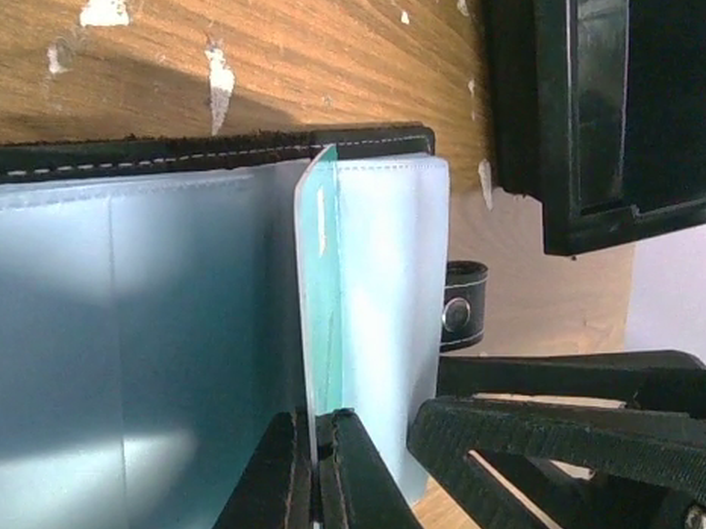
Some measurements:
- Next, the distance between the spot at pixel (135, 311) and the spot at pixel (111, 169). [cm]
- A straight line from the spot at pixel (135, 311) to the spot at pixel (111, 169) would be 2.1 cm long.
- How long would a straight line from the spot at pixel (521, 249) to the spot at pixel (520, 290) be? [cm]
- The distance separating the spot at pixel (521, 249) and the spot at pixel (520, 290) is roughly 1.9 cm.
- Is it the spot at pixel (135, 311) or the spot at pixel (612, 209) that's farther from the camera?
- Between the spot at pixel (135, 311) and the spot at pixel (612, 209), the more distant from the lens is the spot at pixel (612, 209).
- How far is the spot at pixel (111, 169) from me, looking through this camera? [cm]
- Looking through the camera, the spot at pixel (111, 169) is about 8.4 cm away.
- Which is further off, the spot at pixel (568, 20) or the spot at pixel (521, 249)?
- Of the spot at pixel (568, 20) and the spot at pixel (521, 249), the more remote from the camera is the spot at pixel (521, 249).
